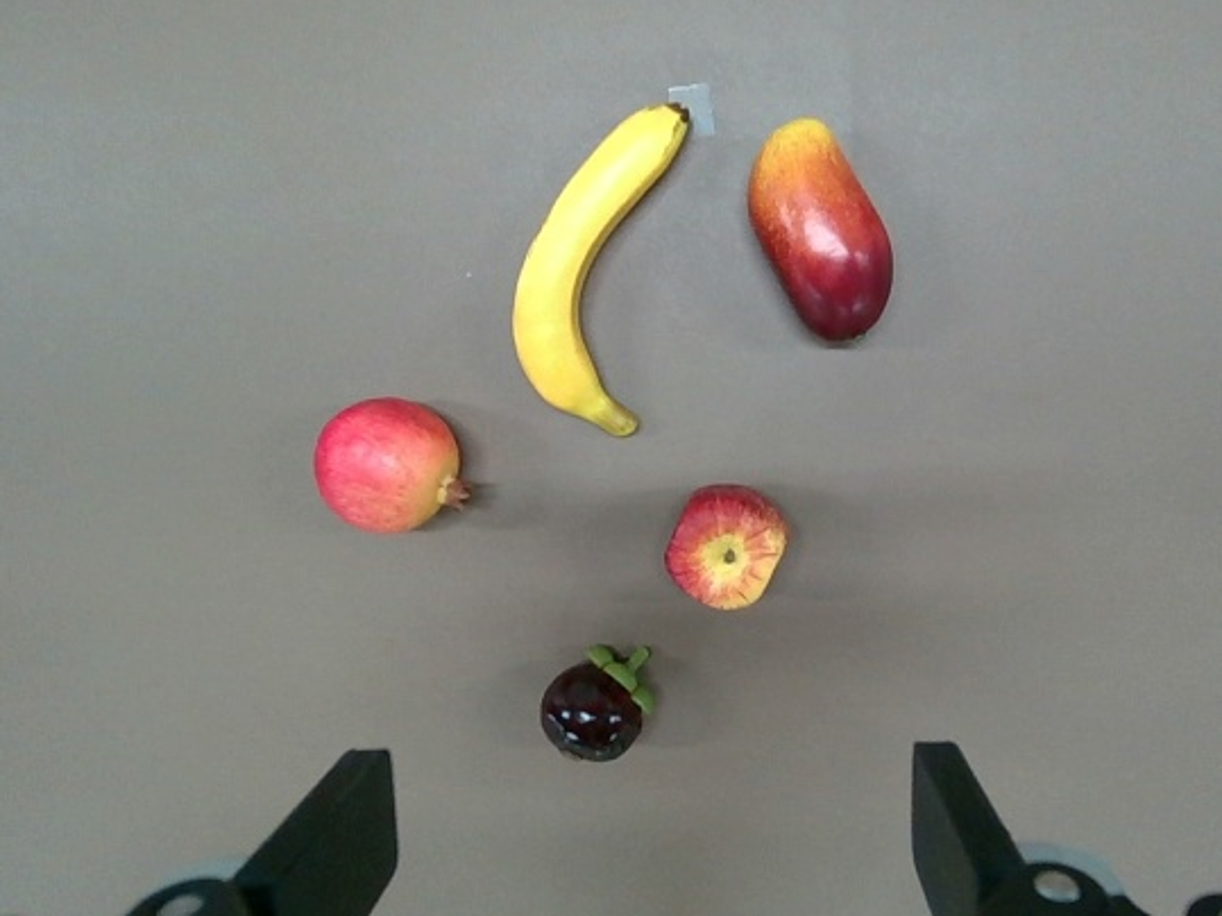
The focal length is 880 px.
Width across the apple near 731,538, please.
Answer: 5.8 cm.
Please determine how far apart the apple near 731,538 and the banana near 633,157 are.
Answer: 21.4 cm.
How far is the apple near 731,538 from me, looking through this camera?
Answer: 48.6 cm.
